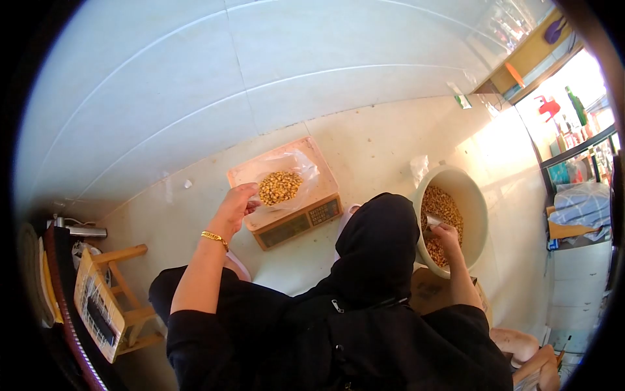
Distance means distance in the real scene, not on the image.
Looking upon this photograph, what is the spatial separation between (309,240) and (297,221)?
0.10 metres

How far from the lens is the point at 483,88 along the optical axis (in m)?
1.11

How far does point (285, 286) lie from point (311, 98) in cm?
73.4

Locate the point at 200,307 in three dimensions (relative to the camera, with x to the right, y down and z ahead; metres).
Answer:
(-0.183, 0.165, 0.240)

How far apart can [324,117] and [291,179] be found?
15.13 inches

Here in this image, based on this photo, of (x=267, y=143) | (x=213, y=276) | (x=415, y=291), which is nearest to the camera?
(x=213, y=276)

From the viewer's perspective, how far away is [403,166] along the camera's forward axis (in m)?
0.87

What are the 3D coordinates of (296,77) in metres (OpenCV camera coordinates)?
(-0.074, -0.408, 0.572)

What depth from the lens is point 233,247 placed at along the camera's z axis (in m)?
0.70

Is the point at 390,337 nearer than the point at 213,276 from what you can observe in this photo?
Yes

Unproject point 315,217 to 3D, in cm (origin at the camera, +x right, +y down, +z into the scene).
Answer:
(-1.2, 5.9, 71.6)

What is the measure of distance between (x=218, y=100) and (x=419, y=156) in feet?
2.90

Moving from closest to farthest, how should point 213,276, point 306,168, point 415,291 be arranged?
point 213,276 < point 306,168 < point 415,291

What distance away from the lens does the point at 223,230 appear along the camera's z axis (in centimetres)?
32.6

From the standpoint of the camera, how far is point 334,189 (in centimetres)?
67.6

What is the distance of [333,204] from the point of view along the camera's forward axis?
0.72 metres

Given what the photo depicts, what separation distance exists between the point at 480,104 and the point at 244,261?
1.82 m

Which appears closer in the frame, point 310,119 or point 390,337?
point 390,337

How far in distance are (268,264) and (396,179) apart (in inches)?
25.43

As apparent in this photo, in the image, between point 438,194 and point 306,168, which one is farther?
point 438,194

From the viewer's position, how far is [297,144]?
69.3cm

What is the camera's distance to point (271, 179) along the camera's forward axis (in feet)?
2.07

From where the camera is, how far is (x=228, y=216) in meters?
0.34
